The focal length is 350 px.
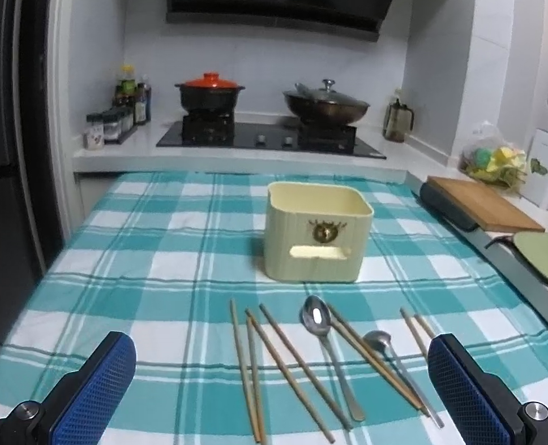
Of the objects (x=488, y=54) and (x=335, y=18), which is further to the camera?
(x=335, y=18)

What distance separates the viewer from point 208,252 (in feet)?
2.005

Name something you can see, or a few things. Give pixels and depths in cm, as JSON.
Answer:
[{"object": "cream utensil holder", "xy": [317, 233], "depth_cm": 51.7}, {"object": "wok", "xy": [326, 106], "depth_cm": 110.9}, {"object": "red-lidded pot", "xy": [210, 91], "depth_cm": 109.0}, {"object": "teal checked tablecloth", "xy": [170, 269], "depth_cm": 54.9}]

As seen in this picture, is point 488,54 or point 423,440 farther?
point 488,54

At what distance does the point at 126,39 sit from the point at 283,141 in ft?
2.780

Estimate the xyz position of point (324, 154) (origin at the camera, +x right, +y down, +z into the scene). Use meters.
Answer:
(0.156, -0.215, 1.076)

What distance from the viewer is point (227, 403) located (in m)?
0.337

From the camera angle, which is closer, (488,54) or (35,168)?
(35,168)

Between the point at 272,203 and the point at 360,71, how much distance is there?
3.883 feet

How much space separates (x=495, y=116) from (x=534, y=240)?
67.4cm

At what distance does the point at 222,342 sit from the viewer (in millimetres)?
422

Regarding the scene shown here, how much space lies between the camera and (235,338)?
16.78 inches

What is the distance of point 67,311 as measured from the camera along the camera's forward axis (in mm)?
425

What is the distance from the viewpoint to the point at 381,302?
52.4 centimetres

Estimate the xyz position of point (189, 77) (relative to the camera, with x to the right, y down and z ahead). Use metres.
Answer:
(-0.359, -0.617, 1.368)

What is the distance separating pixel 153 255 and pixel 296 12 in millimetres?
1127

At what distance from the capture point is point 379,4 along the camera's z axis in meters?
1.151

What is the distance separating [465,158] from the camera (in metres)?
1.099
